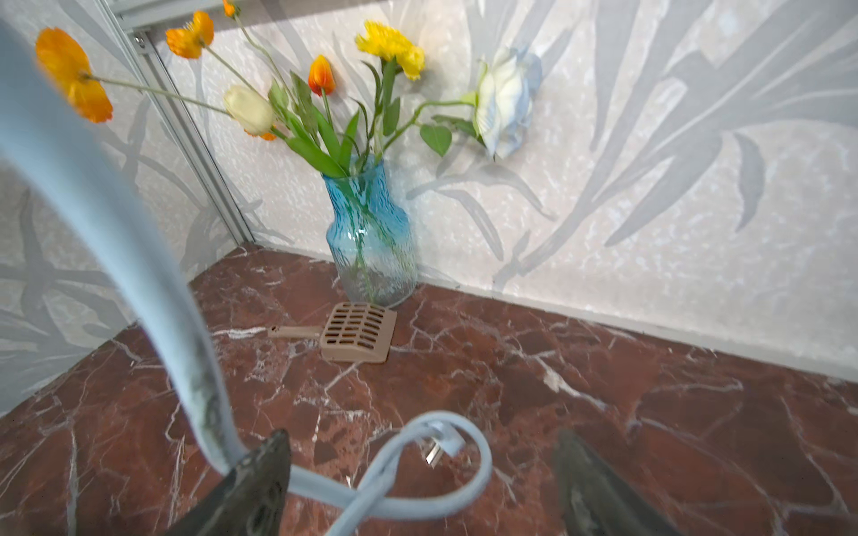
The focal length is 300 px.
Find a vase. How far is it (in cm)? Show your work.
Position in the image: (371, 242)
Edge pixels: (355, 175), (385, 306)
Span in the image = √((385 − 355)² + (306 − 175)²) = 134 px
Actual span ≈ 18.5 cm
Distance = focal length × actual span / span in the image = 300 × 18.5 / 134 = 41.4 cm
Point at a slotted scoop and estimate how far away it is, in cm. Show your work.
Position in the image: (355, 333)
Edge pixels: (330, 360), (332, 310)
Span in the image = √((332 − 330)² + (360 − 310)²) = 50 px
Actual span ≈ 7.0 cm
Distance = focal length × actual span / span in the image = 300 × 7.0 / 50 = 42.0 cm
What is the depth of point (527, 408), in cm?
33.1
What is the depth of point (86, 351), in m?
0.513
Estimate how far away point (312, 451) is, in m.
0.326
